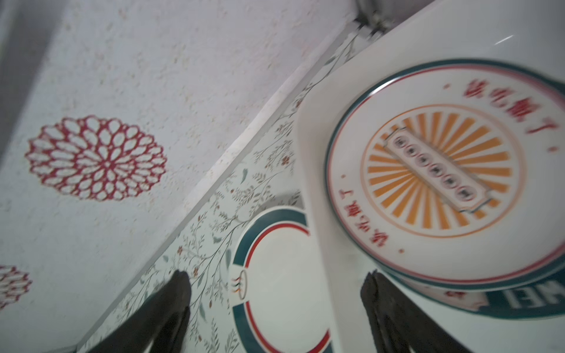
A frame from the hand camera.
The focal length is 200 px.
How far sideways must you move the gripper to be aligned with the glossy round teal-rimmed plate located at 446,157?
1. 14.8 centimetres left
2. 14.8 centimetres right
2. 14.8 centimetres right
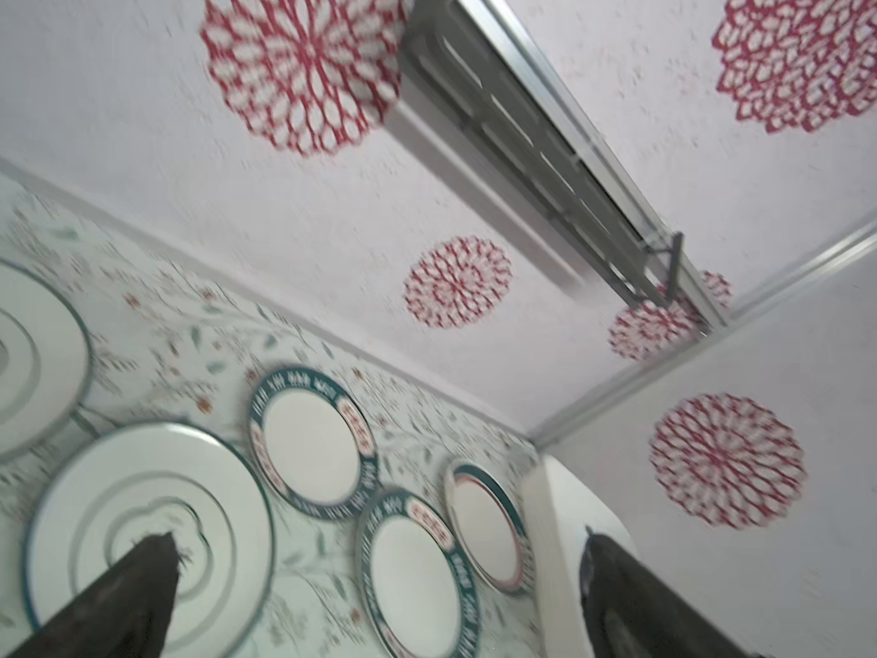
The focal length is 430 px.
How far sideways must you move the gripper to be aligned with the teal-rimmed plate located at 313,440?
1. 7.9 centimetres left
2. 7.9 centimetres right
1. 7.9 centimetres left
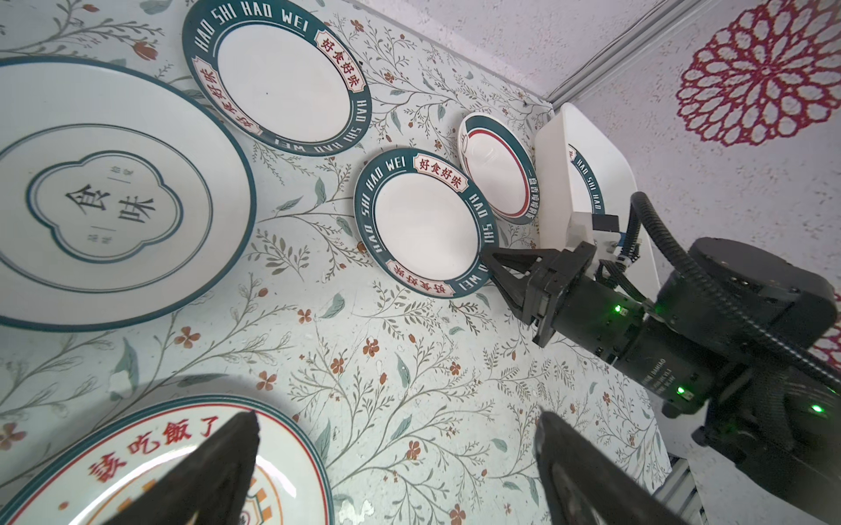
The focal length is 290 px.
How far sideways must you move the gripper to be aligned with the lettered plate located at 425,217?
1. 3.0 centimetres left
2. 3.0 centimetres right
2. 3.0 centimetres right
